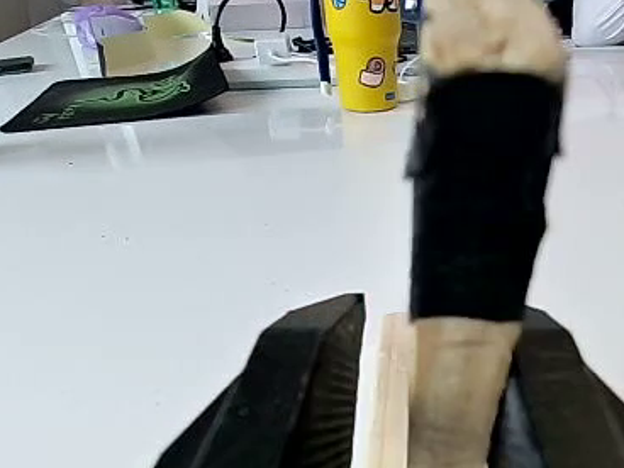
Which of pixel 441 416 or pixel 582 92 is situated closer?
pixel 441 416

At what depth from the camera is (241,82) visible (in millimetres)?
743

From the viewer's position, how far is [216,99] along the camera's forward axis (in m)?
0.694

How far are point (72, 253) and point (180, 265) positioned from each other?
7.1 cm

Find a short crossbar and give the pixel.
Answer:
(477,170)

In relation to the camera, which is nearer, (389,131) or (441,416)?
(441,416)

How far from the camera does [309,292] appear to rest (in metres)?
0.263

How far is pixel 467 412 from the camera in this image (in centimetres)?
6.7

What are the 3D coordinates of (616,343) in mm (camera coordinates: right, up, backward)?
(130, -47, -199)

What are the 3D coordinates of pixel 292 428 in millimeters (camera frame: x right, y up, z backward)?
(-2, -23, -60)

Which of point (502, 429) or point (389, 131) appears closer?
point (502, 429)

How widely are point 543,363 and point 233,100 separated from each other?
66.2 cm

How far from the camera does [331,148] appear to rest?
48.0cm

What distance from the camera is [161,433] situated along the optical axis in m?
0.192

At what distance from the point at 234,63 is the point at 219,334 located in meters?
0.599

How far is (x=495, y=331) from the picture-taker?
61mm

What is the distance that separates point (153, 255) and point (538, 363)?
0.281m

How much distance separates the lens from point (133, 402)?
210 millimetres
